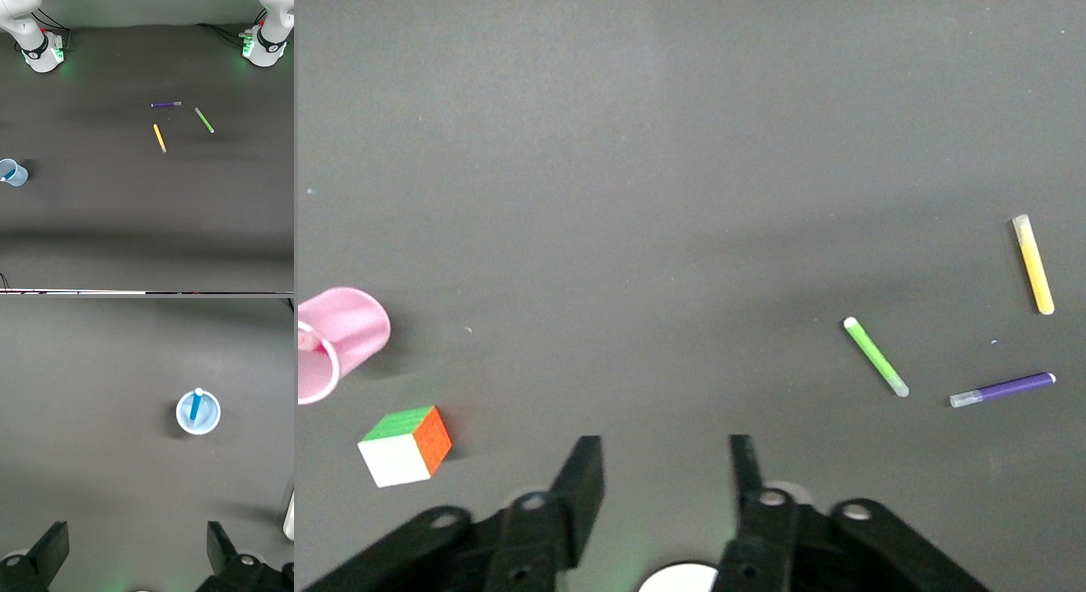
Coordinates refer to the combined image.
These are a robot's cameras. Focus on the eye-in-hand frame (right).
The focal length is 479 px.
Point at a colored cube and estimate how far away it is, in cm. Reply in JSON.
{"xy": [404, 444], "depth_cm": 52.0}
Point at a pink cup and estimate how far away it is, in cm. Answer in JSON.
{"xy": [339, 340], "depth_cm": 45.1}
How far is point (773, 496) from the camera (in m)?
0.12
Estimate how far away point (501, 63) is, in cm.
45.3
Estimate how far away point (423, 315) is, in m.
0.53
